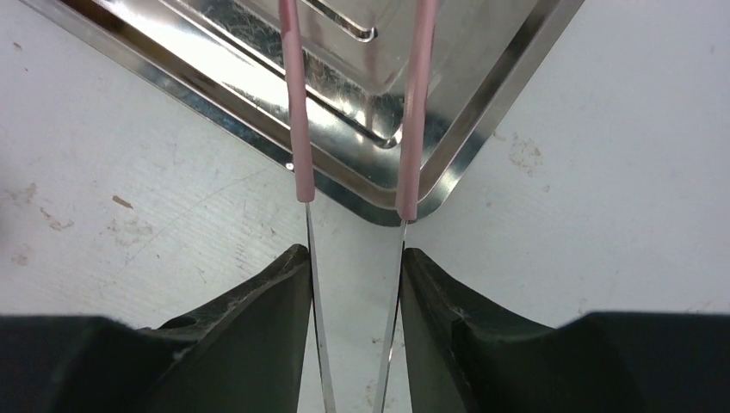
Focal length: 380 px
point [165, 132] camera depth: 22 centimetres
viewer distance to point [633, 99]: 23 centimetres
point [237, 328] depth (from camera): 7 centimetres
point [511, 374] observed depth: 5 centimetres
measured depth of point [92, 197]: 22 centimetres
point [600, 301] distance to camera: 26 centimetres
